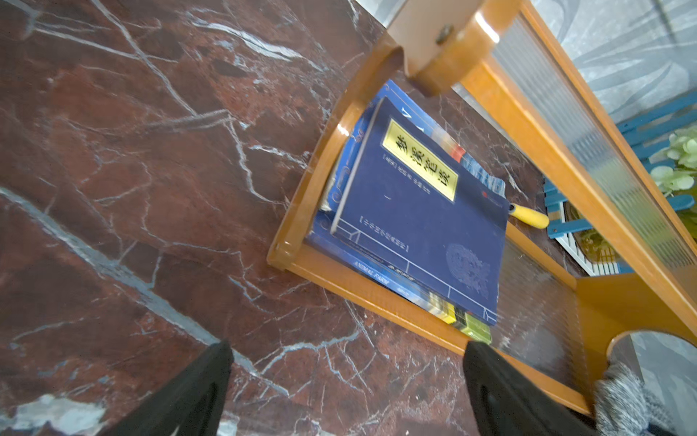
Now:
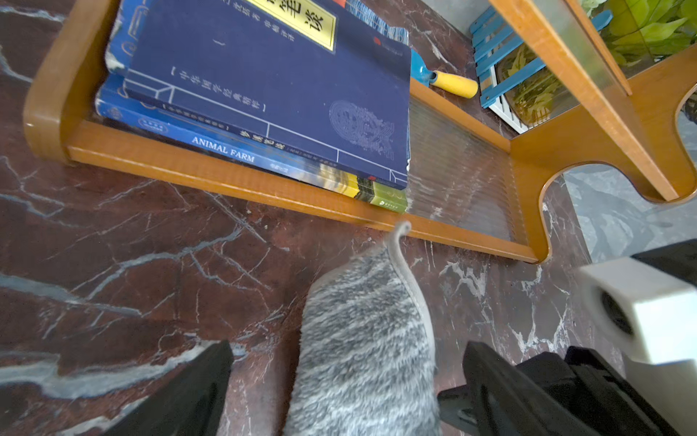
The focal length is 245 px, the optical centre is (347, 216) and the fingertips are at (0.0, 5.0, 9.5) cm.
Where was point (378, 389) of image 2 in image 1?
out of view
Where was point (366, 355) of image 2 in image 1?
out of view
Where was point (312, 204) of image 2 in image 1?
[419, 325]
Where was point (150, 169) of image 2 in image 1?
[325, 282]
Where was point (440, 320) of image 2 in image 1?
out of view
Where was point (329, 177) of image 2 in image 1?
[436, 305]
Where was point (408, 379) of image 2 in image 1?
out of view
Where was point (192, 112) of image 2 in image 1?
[366, 250]
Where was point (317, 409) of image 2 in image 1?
out of view
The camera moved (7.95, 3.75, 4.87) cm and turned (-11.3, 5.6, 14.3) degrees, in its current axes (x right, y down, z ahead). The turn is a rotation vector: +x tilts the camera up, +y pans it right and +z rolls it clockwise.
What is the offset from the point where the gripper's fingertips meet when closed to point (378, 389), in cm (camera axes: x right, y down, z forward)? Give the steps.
In image 1: out of view, so can't triangulate
Depth by eye ≈ 13.3 cm
Right of the camera ≈ 1.7 cm
Down from the camera ≈ 8.8 cm
From the fingertips = (right, down, depth) - fingertips = (1.7, 8.8, 13.3) - (0.0, 5.0, 9.5) = (1.7, 3.8, 3.8) cm
Would the fingertips close on that exact spot? no
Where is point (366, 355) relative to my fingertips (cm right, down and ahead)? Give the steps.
In image 1: out of view, so can't triangulate
Depth by eye ≈ 13.8 cm
Right of the camera ≈ 1.1 cm
Down from the camera ≈ 7.3 cm
From the fingertips = (right, down, depth) - fingertips = (1.1, 7.3, 13.8) - (0.0, 5.0, 9.5) = (1.1, 2.3, 4.3) cm
Would the fingertips close on that exact spot? no
